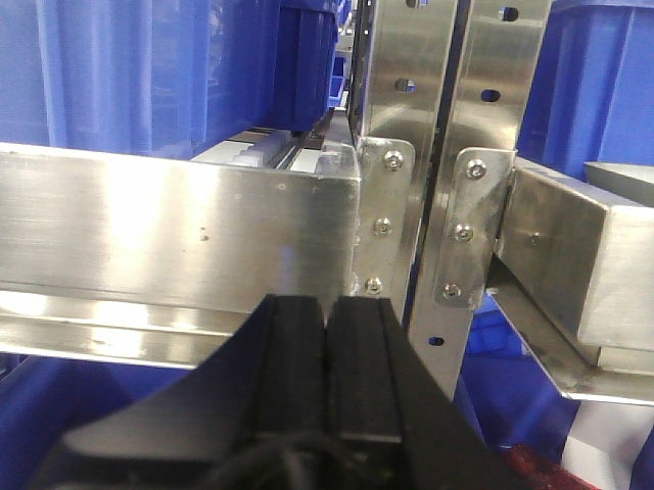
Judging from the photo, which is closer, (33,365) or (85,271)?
(85,271)

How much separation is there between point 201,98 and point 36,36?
0.13 m

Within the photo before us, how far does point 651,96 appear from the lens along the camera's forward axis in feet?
1.46

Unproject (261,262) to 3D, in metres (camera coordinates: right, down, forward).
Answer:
(-0.025, 0.019, 0.231)

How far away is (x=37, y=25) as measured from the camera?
23.6 cm

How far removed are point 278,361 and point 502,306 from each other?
32.0cm

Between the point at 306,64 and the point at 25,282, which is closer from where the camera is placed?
the point at 25,282

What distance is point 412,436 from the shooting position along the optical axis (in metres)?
0.07

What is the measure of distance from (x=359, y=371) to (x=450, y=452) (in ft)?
0.07

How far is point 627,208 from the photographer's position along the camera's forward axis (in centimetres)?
23.6

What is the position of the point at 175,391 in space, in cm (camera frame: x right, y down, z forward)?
(-2.0, 2.4, 7.3)

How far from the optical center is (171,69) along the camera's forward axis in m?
0.29

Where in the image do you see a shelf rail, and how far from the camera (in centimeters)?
(154, 235), 21.9 centimeters

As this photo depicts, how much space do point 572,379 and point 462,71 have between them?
190 millimetres

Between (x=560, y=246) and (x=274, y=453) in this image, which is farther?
(x=560, y=246)

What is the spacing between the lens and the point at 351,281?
0.834ft

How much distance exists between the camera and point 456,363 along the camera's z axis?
0.43 m

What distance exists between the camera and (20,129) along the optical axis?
26.1cm
